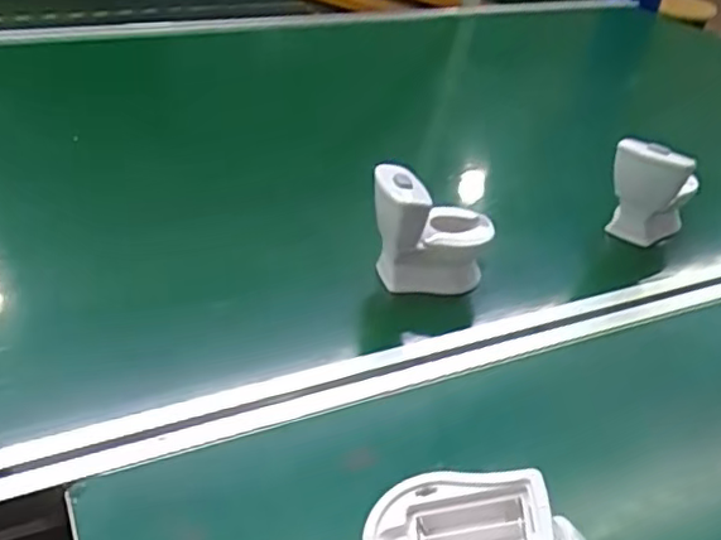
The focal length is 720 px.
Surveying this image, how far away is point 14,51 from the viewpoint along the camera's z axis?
98.1 centimetres

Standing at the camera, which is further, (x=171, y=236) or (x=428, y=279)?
(x=171, y=236)

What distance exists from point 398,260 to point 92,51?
2.476 ft

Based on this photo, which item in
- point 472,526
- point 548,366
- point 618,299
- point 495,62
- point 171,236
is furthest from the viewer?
point 495,62

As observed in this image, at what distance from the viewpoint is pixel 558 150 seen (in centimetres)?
189.2

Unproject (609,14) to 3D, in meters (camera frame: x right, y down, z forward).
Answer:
(0.555, -0.572, 1.639)

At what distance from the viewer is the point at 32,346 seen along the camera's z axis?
110.5 cm

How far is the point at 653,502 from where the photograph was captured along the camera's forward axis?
58.5 cm

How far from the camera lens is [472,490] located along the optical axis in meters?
0.354

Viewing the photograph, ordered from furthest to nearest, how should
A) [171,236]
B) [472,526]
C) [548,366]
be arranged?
[171,236]
[548,366]
[472,526]

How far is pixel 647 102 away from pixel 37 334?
1577mm

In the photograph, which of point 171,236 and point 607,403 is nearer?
point 607,403

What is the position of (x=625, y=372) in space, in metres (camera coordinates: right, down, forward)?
(0.210, 0.082, 0.582)

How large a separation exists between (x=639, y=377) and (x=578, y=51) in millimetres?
1282

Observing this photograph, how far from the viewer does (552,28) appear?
156.9 centimetres

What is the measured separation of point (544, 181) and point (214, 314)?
0.962 metres

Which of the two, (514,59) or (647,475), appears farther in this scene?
(514,59)

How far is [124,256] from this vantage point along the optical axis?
4.416ft

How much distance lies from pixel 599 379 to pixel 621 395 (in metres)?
0.023

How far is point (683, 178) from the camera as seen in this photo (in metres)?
0.669

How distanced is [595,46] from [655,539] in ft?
4.513

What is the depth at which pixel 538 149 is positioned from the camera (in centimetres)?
185.0

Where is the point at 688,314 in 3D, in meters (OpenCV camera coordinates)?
(0.265, 0.036, 0.597)
